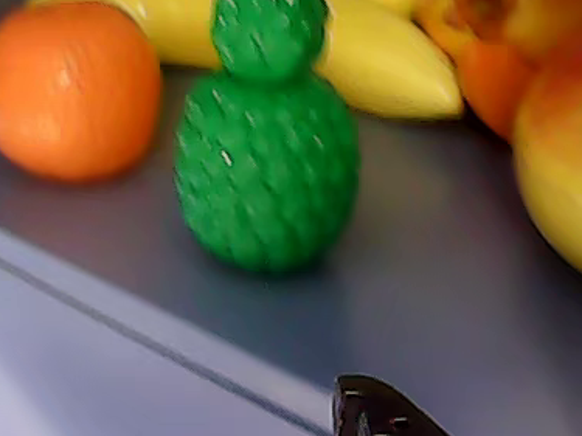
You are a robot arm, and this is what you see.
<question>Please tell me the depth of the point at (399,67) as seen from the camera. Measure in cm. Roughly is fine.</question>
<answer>30 cm.</answer>
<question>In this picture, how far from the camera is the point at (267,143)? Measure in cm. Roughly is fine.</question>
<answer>20 cm.</answer>
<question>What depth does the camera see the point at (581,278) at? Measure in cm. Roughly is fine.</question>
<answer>22 cm.</answer>
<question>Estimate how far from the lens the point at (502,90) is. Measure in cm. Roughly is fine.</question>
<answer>28 cm.</answer>
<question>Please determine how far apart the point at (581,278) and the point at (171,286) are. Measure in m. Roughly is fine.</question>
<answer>0.09 m.</answer>
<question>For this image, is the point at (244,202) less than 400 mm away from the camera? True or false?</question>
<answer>True.</answer>
